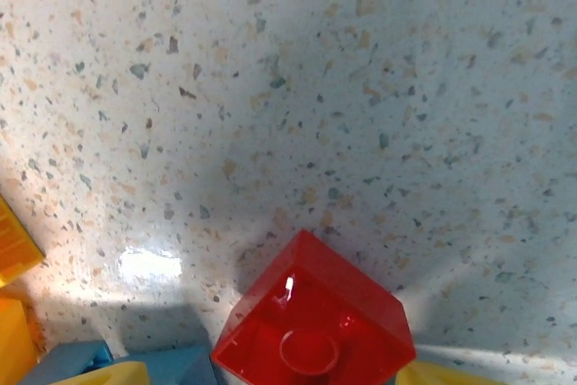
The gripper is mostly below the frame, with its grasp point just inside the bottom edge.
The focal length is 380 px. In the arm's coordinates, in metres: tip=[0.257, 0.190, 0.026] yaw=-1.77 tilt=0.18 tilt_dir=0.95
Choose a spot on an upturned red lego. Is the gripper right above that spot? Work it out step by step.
Upturned red lego: pixel (309, 327)
Spot straight below the gripper: (271, 380)
Gap right in the picture ≈ 0.008 m
Gap up in the picture ≈ 0.017 m
Picture right, in the arm's axes = (cos(yaw), sin(yaw)) = (cos(-1.77), sin(-1.77)) = (-0.198, -0.980)
Picture up, in the arm's axes = (-sin(yaw), cos(yaw)) = (0.980, -0.198)
Move = gap right · picture right + gap up · picture up = 0.008 · (-0.198, -0.980) + 0.017 · (0.980, -0.198) = (0.015, -0.011) m
New position = tip + move = (0.257, 0.190) + (0.015, -0.011) = (0.272, 0.179) m
Length of the move = √(0.015² + (-0.011)²) = 0.019 m
Lined up (within 0.02 m)? 0.019 < 0.02, so yes
